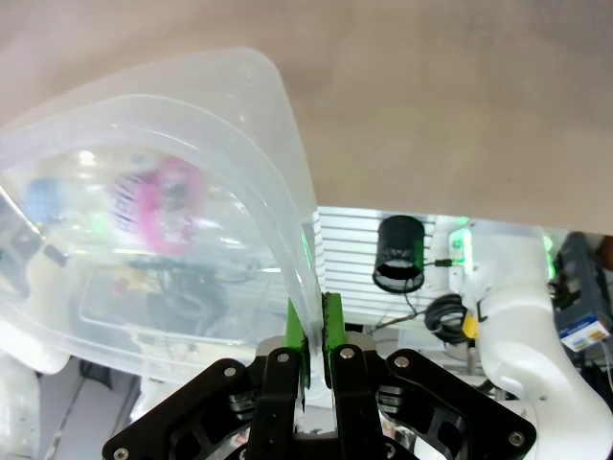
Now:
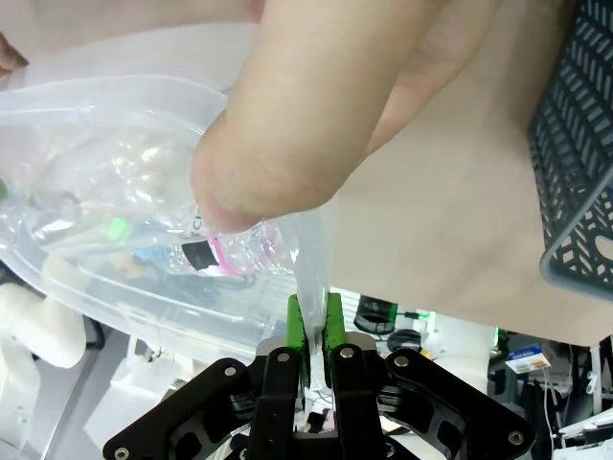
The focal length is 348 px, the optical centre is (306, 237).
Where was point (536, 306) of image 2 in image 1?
[589, 170]
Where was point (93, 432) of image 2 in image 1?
out of view
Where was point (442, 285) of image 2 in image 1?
[462, 156]
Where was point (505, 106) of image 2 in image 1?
out of view
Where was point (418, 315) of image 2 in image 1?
[451, 261]
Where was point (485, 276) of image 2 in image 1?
[510, 126]
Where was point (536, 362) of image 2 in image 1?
[594, 334]
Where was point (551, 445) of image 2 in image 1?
out of view
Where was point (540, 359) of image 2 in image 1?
[597, 329]
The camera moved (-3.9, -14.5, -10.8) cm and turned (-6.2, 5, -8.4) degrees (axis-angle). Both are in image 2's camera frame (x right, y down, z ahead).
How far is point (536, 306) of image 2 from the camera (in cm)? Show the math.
Same point in image 1: (589, 170)
Lens distortion: too large to triangulate
Depth ≈ 38.3 cm
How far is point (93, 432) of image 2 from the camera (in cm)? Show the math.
Same point in image 1: out of view, so can't triangulate
Depth ≈ 96.9 cm
